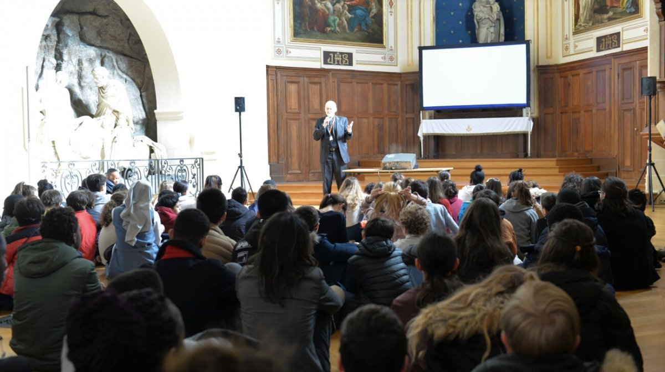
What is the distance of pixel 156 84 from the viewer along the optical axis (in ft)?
37.7

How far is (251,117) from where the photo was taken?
1220 cm

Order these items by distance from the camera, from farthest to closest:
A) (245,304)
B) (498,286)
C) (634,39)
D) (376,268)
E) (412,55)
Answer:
(412,55) → (634,39) → (376,268) → (245,304) → (498,286)

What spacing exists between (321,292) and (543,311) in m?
1.19

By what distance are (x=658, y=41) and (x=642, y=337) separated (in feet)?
25.0

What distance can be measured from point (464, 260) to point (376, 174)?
8843 millimetres

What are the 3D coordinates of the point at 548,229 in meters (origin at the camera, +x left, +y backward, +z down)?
(-1.23, -3.84, 0.25)

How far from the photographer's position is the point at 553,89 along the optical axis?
13.2 metres

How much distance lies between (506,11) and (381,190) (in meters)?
9.59

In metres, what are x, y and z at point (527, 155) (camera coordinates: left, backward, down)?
(-3.75, -12.95, -0.58)

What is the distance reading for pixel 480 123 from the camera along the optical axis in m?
13.0

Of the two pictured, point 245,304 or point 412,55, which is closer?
point 245,304

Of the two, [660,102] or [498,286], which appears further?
[660,102]

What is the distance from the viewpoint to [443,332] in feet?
6.77

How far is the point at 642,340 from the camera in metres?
3.81

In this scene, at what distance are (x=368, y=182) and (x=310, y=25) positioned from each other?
3.31m

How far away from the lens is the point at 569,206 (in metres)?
3.62

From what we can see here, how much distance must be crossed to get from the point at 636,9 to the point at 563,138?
279 centimetres

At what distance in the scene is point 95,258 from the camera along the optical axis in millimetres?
6258

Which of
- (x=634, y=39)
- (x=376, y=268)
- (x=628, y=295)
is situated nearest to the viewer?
(x=376, y=268)

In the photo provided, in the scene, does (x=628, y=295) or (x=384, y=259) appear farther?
(x=628, y=295)

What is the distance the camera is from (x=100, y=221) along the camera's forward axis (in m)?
5.21

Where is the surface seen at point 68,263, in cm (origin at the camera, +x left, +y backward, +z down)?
(121, -309, 35)
